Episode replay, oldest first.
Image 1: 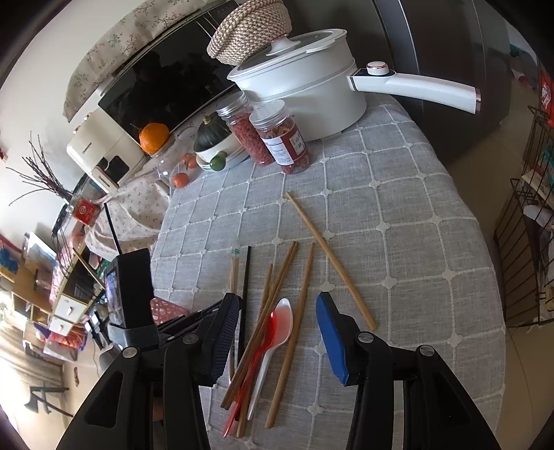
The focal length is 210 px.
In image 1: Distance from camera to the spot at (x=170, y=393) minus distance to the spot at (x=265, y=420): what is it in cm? about -14 cm
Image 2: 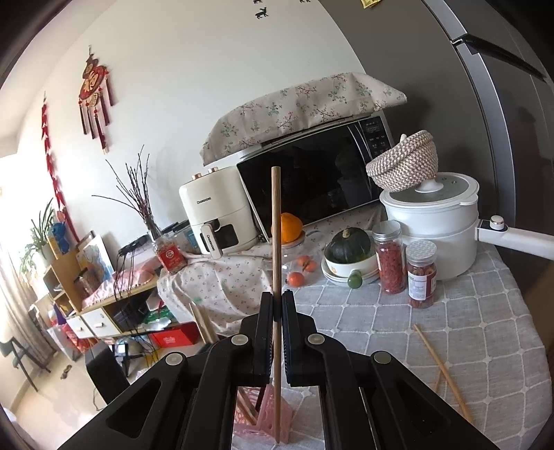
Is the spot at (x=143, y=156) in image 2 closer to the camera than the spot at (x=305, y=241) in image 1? no
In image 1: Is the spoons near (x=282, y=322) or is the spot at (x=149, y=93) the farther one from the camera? the spot at (x=149, y=93)
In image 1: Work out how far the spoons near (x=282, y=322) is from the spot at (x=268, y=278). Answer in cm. about 6 cm
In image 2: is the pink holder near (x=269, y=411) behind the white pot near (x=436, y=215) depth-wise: no
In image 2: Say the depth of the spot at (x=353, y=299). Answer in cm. about 44 cm
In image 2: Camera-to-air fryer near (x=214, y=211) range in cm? about 66 cm
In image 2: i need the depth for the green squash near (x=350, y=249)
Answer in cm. about 46 cm
